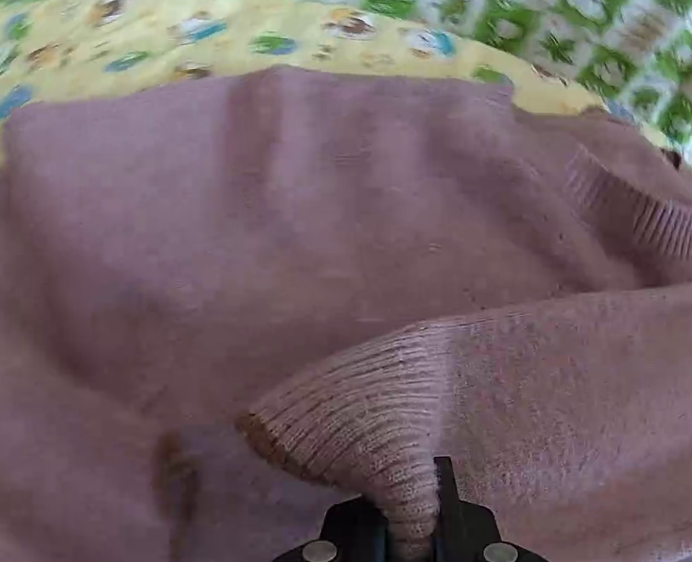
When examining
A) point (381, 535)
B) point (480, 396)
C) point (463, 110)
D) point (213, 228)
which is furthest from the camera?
point (463, 110)

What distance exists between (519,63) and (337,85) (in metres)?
0.121

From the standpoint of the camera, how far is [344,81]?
218mm

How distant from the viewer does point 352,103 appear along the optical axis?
21.1 cm

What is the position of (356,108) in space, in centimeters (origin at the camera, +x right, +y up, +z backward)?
(0.3, 8.7, -21.0)

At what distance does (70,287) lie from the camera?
15.9cm

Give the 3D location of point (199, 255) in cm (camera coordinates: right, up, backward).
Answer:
(-6.0, 1.2, -17.3)

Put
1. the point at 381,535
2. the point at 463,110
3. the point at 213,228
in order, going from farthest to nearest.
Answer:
the point at 463,110 → the point at 213,228 → the point at 381,535

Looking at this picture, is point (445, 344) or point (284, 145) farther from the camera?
point (284, 145)

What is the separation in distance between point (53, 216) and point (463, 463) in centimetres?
19.7

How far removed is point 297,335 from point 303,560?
10.1cm

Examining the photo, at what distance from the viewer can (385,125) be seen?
8.14 inches

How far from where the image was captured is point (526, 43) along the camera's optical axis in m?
0.253

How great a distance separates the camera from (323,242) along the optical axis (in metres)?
0.180

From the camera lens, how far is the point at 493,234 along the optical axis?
18.8 cm

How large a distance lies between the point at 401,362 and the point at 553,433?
2.01 inches

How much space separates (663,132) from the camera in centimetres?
26.0

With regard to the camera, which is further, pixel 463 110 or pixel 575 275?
pixel 463 110

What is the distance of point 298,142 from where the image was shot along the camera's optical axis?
0.197 m

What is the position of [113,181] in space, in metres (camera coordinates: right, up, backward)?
(-0.108, 0.050, -0.180)

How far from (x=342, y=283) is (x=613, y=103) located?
230 millimetres

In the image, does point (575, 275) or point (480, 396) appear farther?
point (575, 275)

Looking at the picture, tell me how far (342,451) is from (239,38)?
23.5cm
